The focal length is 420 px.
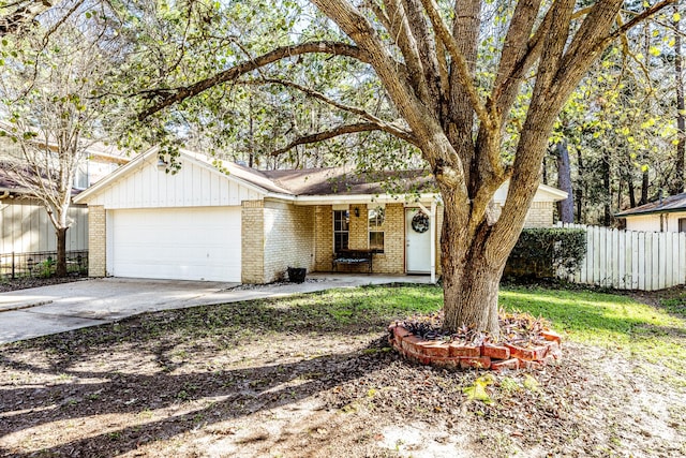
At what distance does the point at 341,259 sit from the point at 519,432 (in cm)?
1120

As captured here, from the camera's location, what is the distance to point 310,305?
8508mm

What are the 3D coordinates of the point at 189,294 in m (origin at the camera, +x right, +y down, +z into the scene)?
(-3.70, 1.57, 10.17)

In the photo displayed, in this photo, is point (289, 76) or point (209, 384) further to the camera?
point (289, 76)

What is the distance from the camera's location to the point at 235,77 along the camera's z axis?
16.6ft

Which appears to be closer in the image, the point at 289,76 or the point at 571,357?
the point at 571,357

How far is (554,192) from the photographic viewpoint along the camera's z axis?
463 inches

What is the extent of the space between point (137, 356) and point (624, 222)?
29195 mm

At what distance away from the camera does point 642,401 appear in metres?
3.77

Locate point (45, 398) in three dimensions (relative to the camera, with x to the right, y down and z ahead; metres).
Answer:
(-2.85, 1.62, 4.04)

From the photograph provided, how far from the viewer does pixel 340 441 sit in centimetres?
305

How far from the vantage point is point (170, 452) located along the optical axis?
295 centimetres

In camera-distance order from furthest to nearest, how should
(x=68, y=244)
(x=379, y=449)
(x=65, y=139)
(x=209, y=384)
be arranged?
1. (x=68, y=244)
2. (x=65, y=139)
3. (x=209, y=384)
4. (x=379, y=449)

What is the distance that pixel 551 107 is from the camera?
3867 mm

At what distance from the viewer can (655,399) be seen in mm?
3824

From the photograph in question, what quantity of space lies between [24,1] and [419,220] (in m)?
11.5

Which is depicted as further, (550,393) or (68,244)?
(68,244)

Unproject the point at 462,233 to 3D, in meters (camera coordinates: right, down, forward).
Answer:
(1.26, 0.05, 4.47)

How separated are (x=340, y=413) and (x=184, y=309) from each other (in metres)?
5.78

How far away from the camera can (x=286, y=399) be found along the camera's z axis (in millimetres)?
3797

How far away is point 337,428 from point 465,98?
3705 millimetres

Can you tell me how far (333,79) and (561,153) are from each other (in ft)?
50.7

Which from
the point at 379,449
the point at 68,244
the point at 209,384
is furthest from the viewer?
the point at 68,244
